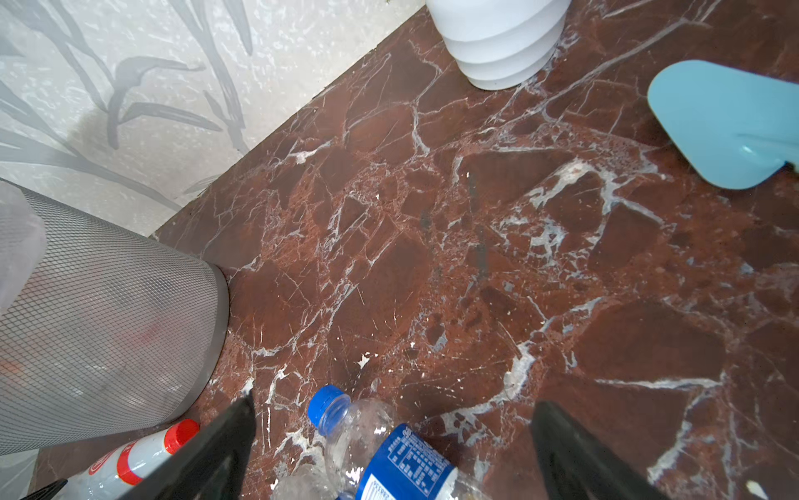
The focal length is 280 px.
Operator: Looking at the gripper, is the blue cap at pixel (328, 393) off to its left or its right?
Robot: left
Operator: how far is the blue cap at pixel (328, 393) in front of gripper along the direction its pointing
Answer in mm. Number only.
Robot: 93
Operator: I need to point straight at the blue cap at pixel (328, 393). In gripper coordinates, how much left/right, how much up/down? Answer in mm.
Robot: 46 to the left, then 108 down
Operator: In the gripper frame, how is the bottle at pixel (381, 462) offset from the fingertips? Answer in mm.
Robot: 3 to the left, then 99 down, then 39 forward
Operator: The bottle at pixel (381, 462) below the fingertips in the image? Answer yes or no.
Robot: yes
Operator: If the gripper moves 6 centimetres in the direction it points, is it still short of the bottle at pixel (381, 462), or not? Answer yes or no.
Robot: no
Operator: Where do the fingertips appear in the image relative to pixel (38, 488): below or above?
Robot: above
